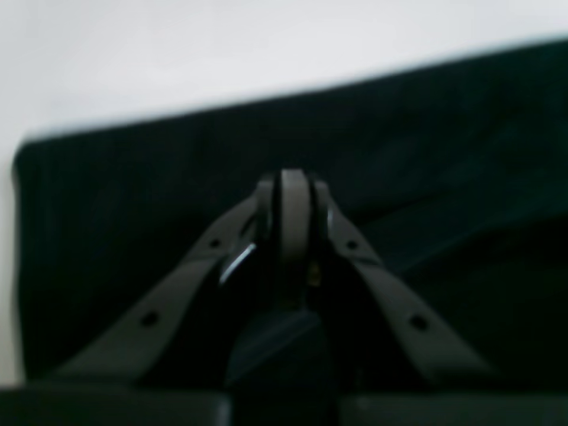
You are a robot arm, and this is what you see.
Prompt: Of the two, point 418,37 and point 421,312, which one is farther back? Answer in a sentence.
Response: Point 418,37, it's more distant.

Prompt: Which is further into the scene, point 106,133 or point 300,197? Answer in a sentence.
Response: The farther one is point 106,133.

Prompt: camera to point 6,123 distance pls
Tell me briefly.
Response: About 0.210 m from the camera.

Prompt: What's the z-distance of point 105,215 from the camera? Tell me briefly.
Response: Roughly 0.178 m.

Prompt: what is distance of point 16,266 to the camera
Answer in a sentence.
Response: The camera is 0.190 m from point 16,266.

